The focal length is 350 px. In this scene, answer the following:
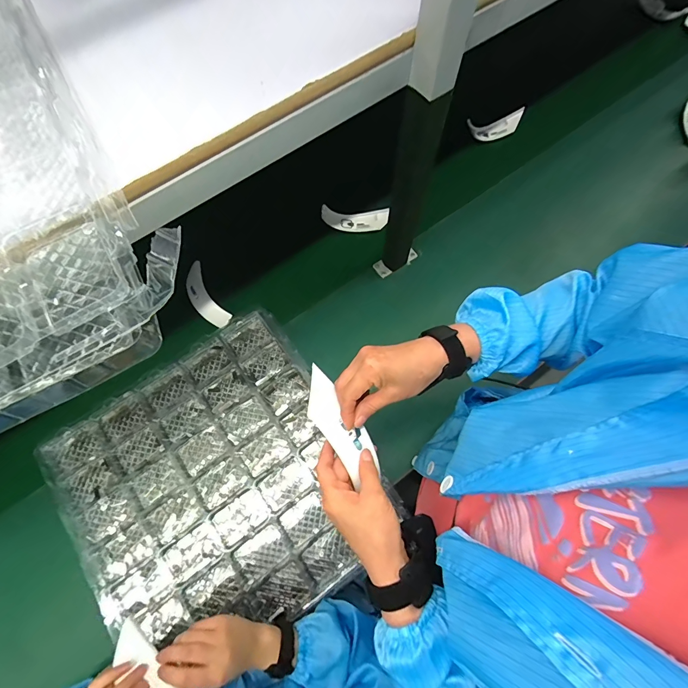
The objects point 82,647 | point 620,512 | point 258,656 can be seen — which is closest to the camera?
point 620,512

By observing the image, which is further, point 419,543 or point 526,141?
point 526,141

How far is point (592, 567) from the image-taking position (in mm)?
207

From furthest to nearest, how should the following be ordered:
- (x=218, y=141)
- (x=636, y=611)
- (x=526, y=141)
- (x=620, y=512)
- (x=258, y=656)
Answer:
(x=526, y=141) → (x=258, y=656) → (x=218, y=141) → (x=620, y=512) → (x=636, y=611)

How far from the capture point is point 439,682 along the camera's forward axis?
0.959 feet

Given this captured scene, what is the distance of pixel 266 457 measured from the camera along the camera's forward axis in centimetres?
66.9

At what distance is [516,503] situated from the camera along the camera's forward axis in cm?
27.9

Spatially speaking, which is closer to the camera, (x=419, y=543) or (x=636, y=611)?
(x=636, y=611)

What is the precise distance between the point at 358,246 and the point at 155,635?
0.82 meters

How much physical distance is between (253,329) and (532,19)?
2.633ft

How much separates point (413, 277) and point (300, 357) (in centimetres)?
33.3

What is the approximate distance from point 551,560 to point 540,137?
1.31 meters

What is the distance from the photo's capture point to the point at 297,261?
0.83 metres

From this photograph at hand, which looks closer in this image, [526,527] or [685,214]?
[526,527]

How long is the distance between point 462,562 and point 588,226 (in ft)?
3.34

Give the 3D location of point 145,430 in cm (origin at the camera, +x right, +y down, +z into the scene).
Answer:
(-38.2, 16.7, 68.2)

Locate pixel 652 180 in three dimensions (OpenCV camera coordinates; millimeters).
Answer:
(779, -412, 892)

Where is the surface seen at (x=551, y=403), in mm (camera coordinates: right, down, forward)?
(169, 48, 288)

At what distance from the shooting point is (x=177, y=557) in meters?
0.62

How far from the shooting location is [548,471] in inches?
9.77

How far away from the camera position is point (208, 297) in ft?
2.49

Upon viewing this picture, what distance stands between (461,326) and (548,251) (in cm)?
76.2

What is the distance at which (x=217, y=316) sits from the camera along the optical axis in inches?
29.99
